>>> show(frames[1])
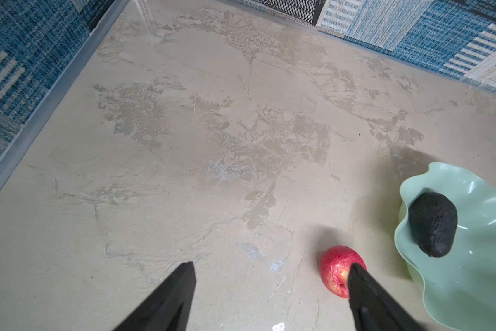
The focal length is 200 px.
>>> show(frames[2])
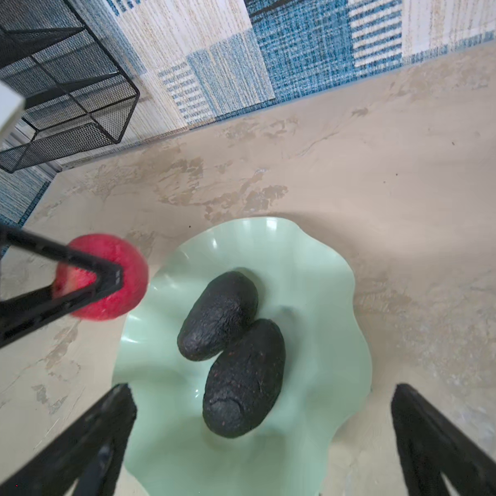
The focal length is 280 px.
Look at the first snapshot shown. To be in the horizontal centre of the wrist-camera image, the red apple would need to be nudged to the left.
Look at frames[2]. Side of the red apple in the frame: left.
